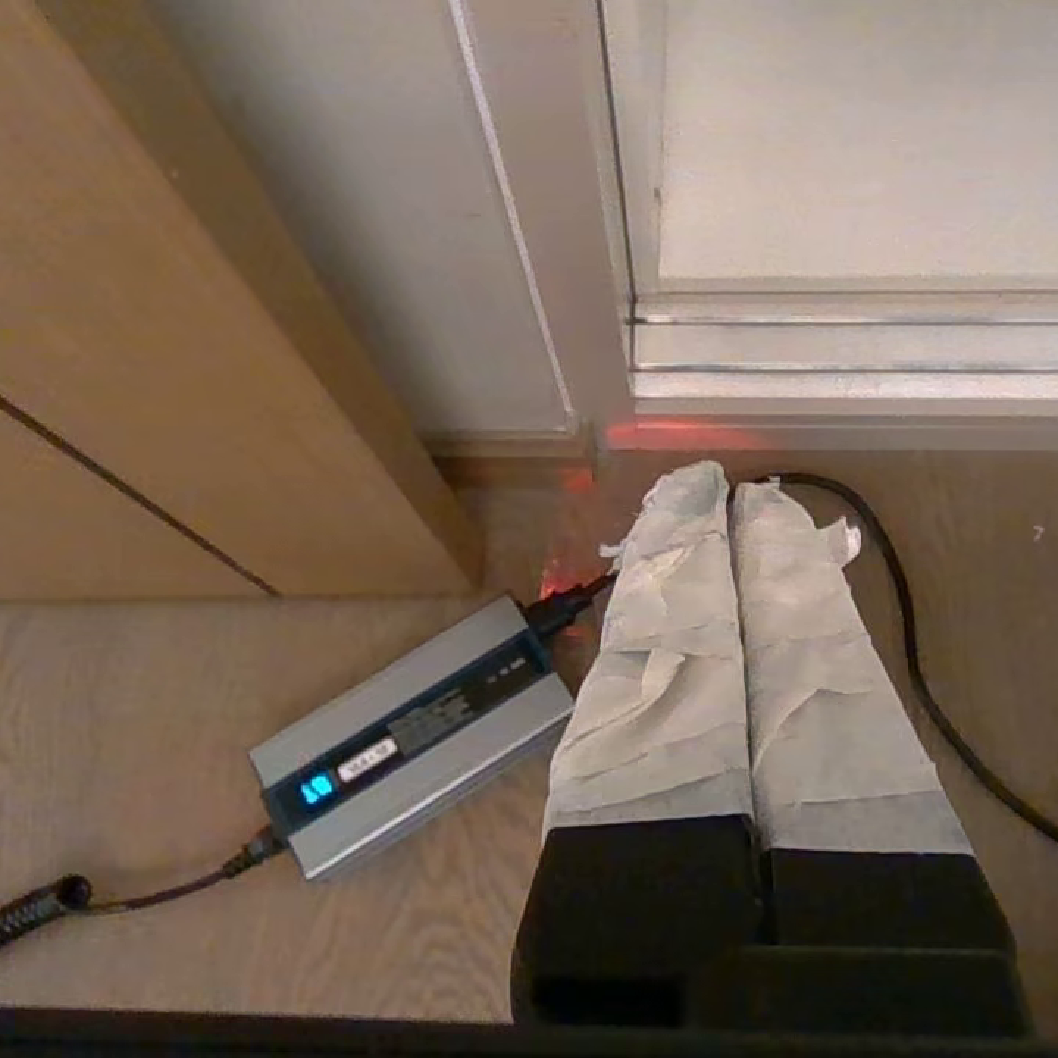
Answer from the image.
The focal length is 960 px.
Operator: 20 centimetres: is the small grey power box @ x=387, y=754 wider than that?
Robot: no
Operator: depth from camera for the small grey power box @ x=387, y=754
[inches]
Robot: roughly 26.3 inches
